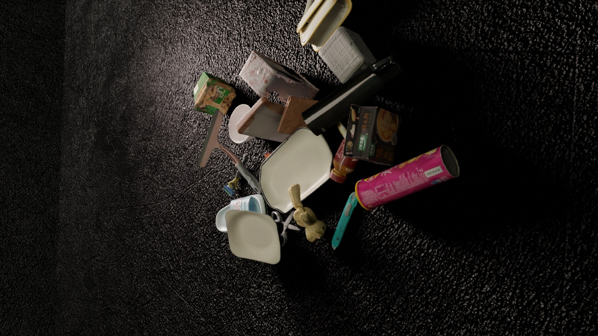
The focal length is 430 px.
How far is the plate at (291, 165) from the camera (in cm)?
113.0
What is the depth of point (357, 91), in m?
0.937
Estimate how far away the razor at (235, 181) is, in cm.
133.7
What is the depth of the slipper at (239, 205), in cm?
127.2
